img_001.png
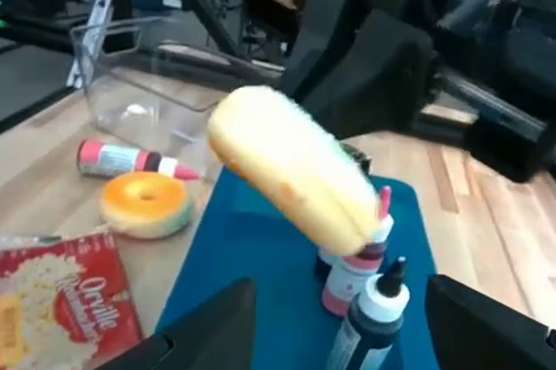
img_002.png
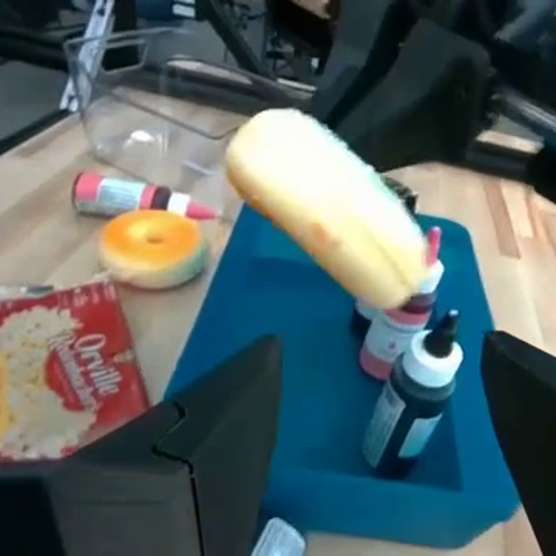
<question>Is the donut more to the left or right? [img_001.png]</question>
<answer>left</answer>
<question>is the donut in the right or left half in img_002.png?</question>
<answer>left</answer>
